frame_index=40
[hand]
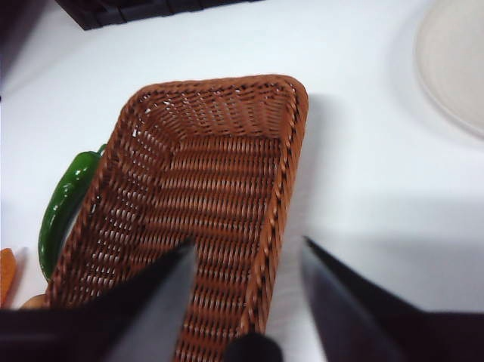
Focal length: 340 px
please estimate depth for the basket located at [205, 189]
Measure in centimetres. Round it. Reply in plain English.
Approximately 34 cm.
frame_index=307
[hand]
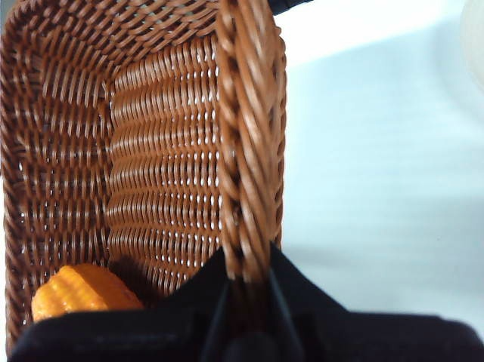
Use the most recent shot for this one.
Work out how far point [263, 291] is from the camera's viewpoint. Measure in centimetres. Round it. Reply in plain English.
I'd estimate 10 cm.
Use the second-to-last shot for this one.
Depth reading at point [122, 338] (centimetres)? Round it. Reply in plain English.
Approximately 7 cm.
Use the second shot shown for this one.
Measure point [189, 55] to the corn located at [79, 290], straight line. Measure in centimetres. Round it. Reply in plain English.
Close to 15 cm.
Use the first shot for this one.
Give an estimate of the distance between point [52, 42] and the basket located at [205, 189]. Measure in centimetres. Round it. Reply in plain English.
48 cm
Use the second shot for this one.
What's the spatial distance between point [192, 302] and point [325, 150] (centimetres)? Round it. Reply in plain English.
I'd say 28 cm.
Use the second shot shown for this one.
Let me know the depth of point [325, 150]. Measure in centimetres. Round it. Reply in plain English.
Depth: 34 cm.
